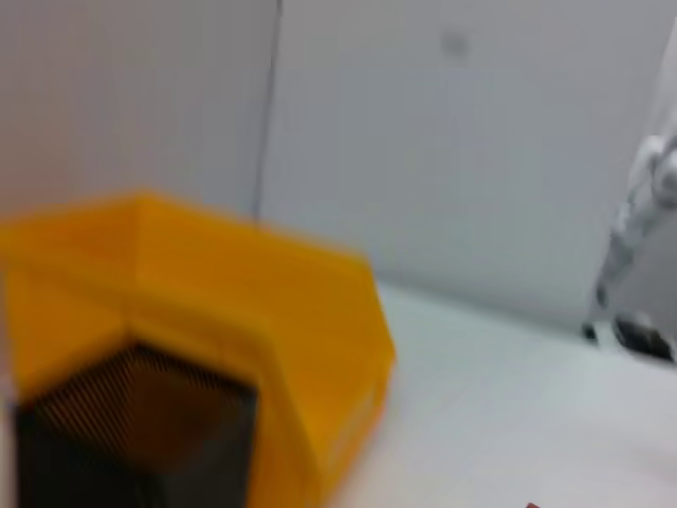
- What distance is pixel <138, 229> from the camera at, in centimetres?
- roughly 48 centimetres
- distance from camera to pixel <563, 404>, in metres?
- roughly 0.54 metres
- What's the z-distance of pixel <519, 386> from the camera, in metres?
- roughly 0.56 metres
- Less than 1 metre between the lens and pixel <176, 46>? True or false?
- true
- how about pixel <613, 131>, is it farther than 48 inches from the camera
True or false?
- false
